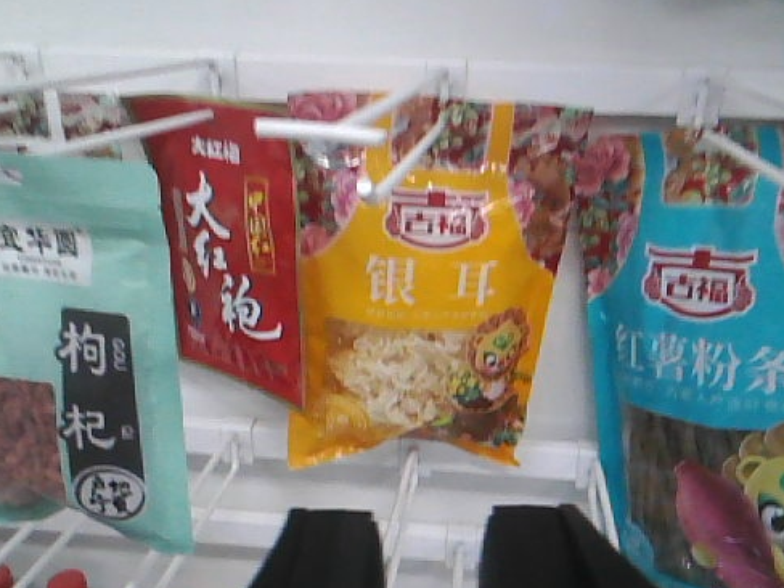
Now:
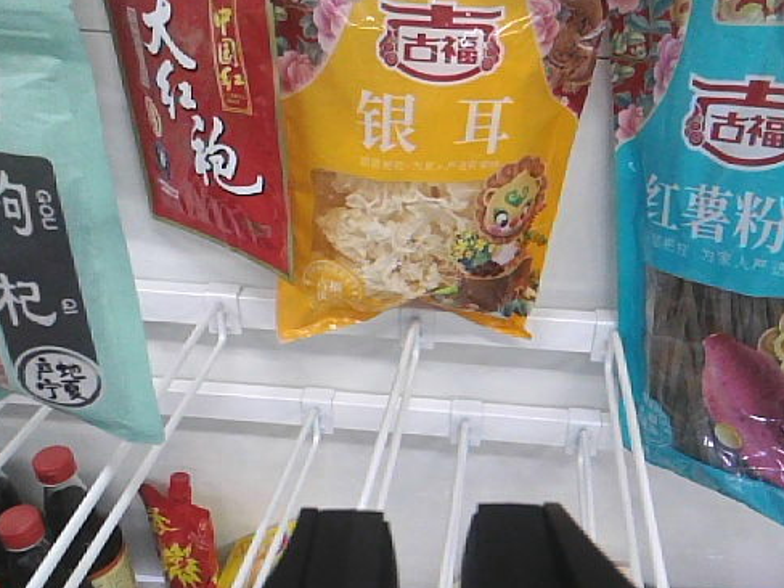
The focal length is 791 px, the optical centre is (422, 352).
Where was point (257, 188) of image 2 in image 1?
[277, 334]
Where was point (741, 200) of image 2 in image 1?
[695, 345]
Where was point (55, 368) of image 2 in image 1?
[107, 485]
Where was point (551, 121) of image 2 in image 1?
[531, 279]
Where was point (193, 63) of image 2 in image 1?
[228, 234]
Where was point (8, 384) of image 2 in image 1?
[65, 500]
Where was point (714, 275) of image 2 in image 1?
[678, 409]
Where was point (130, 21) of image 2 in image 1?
[175, 199]
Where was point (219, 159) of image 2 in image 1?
[244, 310]
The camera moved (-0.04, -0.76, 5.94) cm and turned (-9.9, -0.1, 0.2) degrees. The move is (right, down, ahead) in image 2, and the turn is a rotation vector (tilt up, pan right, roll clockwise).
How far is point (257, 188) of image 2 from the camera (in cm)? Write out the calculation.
Match in image 1: (277, 334)
Lens distortion: small
Corrected for the turn = (277, 334) rotated by (9.9, 0.1, -0.2) degrees = (275, 196)
Disparity in x = 275 - 257 = 18 px
Pixels from centre = 275 - 422 = -147 px
Depth = (focal length × move right - pixels from centre × move ahead) / disparity = (791 × (-0.04) - (-147) × 5.94) / 18 = (-31.64 - (-873.18)) / 18 = 841.54 / 18 = 46.8 cm
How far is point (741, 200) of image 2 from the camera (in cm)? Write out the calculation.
Match in image 1: (695, 345)
Lens distortion: small
Corrected for the turn = (695, 345) rotated by (9.9, 0.1, -0.2) degrees = (701, 206)
Disparity in x = 701 - 741 = -40 px
Pixels from centre = 701 - 422 = 279 px
Depth = (focal length × move right - pixels from centre × move ahead) / disparity = (791 × (-0.04) - 279 × 5.94) / (-40) = (-31.64 - 1657.26) / (-40) = -1688.9 / (-40) = 42.2 cm
